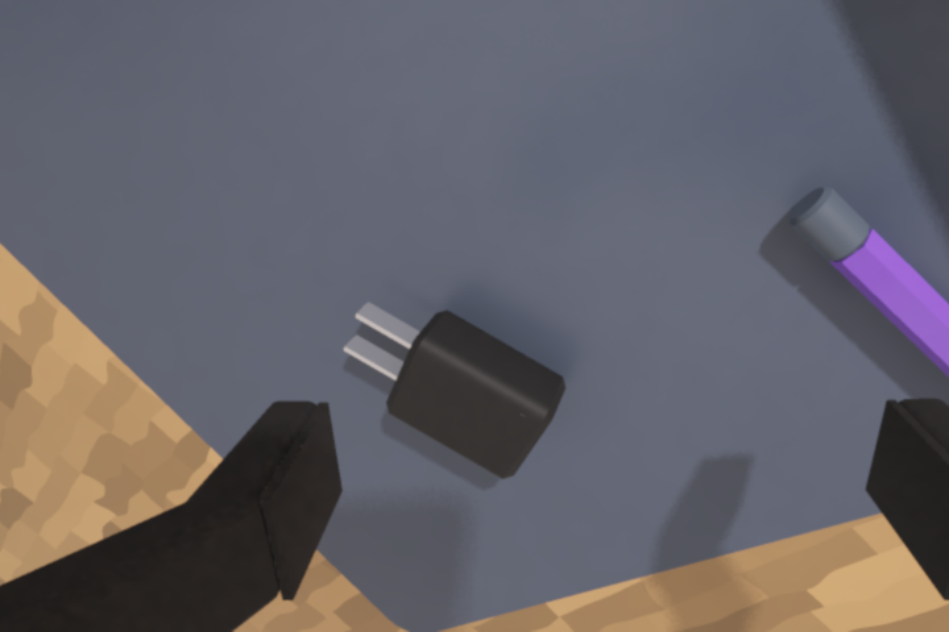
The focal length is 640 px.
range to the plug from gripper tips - 5.9 cm
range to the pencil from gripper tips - 7.7 cm
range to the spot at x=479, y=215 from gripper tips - 7.2 cm
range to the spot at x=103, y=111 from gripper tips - 16.4 cm
